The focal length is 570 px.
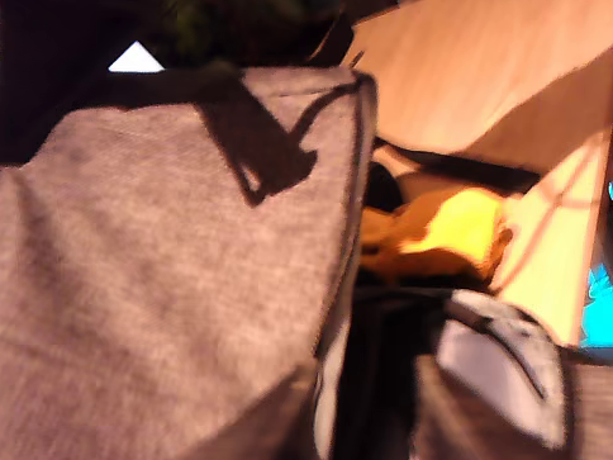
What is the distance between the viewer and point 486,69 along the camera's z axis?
0.609 metres

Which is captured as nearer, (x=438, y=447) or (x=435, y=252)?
(x=438, y=447)

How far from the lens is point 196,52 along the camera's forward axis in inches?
29.37

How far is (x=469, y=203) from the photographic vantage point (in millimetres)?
406

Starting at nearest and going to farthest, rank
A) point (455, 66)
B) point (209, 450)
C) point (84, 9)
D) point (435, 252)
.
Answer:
point (209, 450) → point (84, 9) → point (435, 252) → point (455, 66)

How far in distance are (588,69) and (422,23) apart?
306mm

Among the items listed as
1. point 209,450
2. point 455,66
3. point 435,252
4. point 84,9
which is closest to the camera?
point 209,450

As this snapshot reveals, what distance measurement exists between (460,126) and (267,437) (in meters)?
0.512

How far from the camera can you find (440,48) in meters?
0.697

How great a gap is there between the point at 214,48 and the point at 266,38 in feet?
0.262

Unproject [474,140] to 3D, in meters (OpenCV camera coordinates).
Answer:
(0.158, -0.085, 0.532)

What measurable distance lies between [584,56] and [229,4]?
44.6cm

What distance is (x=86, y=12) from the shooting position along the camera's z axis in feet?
0.682

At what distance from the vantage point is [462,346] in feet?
0.916

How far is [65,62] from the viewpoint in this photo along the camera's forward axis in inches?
8.62

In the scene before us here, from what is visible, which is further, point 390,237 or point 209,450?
point 390,237

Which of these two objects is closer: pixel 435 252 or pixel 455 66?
pixel 435 252

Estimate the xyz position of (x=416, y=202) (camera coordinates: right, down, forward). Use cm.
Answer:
(8.5, -2.2, 44.0)

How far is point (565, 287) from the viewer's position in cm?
36.5

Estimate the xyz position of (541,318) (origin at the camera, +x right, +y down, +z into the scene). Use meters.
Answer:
(0.150, 0.057, 0.356)

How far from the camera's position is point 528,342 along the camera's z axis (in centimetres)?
27.0

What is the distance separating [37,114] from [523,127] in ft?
1.329
